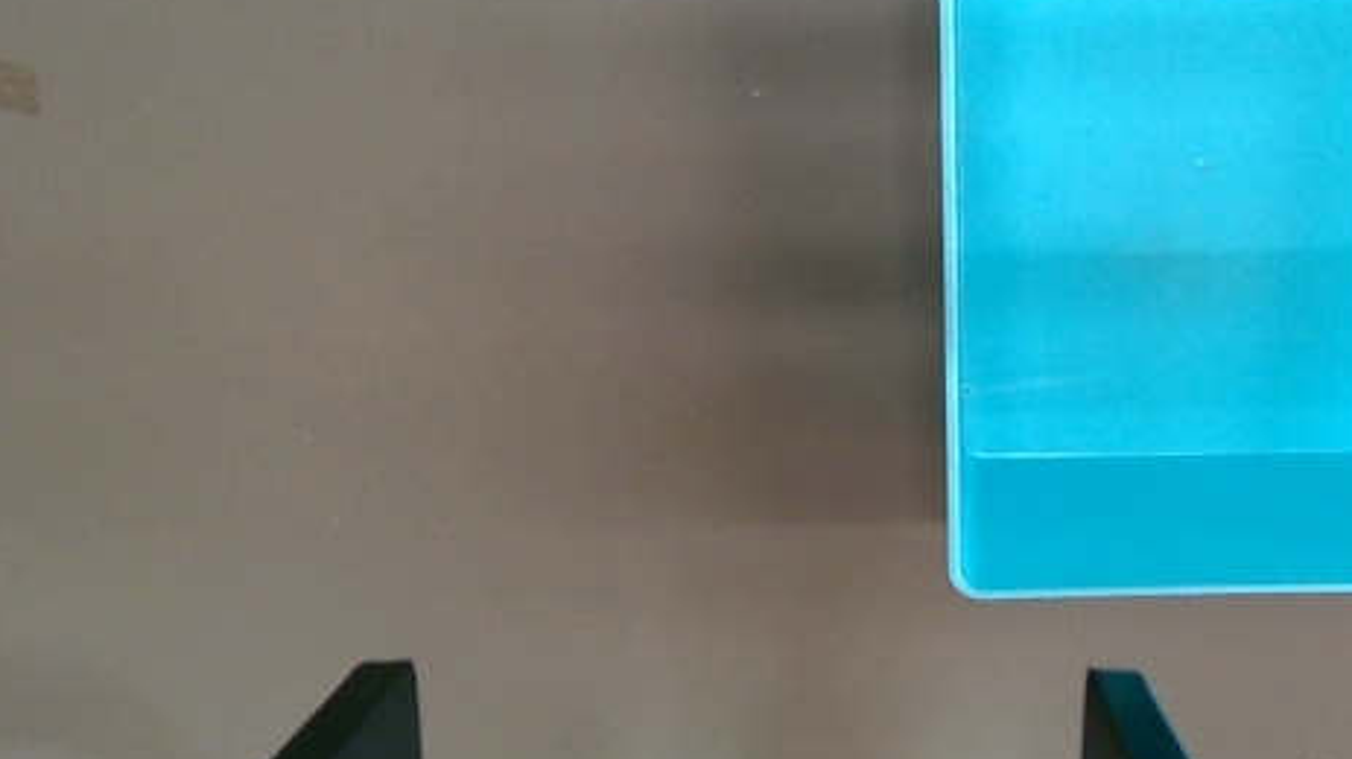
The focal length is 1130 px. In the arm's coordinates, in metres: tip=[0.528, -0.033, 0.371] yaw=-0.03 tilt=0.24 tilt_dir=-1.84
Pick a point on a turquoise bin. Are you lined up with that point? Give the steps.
Turquoise bin: at (1292, 36)
Spot straight below the gripper: (850, 135)
Error right in the image ~ 0.192 m
Error up in the image ~ 0.045 m
Image right, in the arm's axes = (cos(yaw), sin(yaw)) = (cos(-0.03), sin(-0.03)) = (1.000, -0.030)
Image up, in the arm's axes = (-sin(yaw), cos(yaw)) = (0.030, 1.000)
Move = error right * image right + error up * image up = 0.192 * (1.000, -0.030) + 0.045 * (0.030, 1.000) = (0.193, 0.039) m
Target = tip + move = (0.528, -0.033) + (0.193, 0.039) = (0.721, 0.006) m
Distance to move = sqrt(0.193**2 + 0.039**2) = 0.197 m
Lined up (within 0.02 m)? 0.197 >= 0.02, so no
